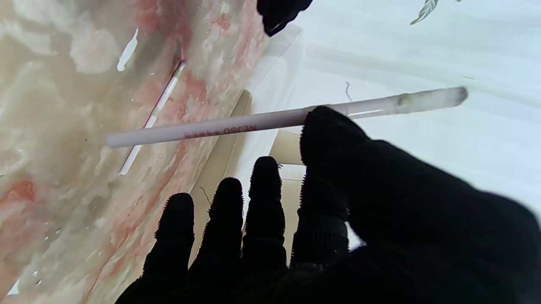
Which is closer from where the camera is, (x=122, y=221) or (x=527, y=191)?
(x=122, y=221)

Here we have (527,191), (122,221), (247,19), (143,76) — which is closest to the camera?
(143,76)

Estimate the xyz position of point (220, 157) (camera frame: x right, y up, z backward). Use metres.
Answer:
(-0.102, -0.016, -0.559)

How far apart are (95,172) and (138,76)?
0.376 feet

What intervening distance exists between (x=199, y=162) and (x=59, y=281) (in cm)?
30.0

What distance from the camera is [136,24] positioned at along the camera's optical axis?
22.0 cm

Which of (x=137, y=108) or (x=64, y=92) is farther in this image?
(x=137, y=108)

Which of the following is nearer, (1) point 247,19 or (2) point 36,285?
(2) point 36,285

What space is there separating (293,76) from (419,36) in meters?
0.396

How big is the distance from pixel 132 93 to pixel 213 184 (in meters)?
0.319

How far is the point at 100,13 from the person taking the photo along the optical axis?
0.184 meters

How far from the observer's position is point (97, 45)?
7.62 inches

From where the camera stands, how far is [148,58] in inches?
9.95

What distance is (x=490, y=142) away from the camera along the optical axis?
1.938 ft

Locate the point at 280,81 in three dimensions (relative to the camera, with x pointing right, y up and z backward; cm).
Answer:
(4.8, 19.1, -63.1)

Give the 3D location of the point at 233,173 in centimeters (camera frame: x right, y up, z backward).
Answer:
(-6.9, -5.2, -54.3)

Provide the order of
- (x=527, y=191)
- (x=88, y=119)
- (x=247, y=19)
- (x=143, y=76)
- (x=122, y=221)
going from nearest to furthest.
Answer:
(x=88, y=119) < (x=143, y=76) < (x=122, y=221) < (x=247, y=19) < (x=527, y=191)

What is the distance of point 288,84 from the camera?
24.80 inches

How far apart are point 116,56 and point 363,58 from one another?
2.085 feet

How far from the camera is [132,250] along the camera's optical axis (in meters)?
0.400

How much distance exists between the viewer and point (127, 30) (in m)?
0.213

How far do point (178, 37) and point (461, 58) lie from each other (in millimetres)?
780

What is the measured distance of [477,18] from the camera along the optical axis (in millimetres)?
679
